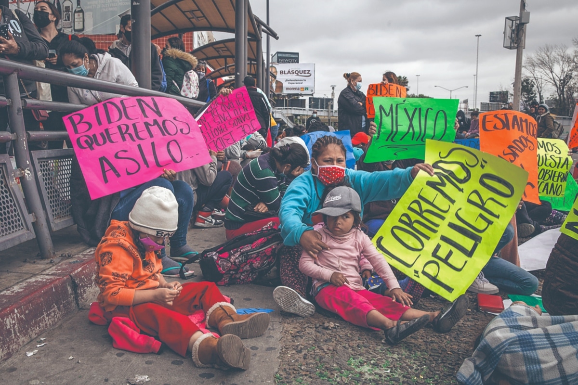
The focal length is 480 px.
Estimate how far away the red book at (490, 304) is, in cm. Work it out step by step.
Opposite edges: (477, 302), (503, 305)
Actual size ≈ 18.9 cm
Apparent size = √((503 - 477)² + (305 - 302)²) = 26 px
Distance from the camera = focal length · actual size / apparent size = 480 · 18.9 / 26 = 348.9 cm
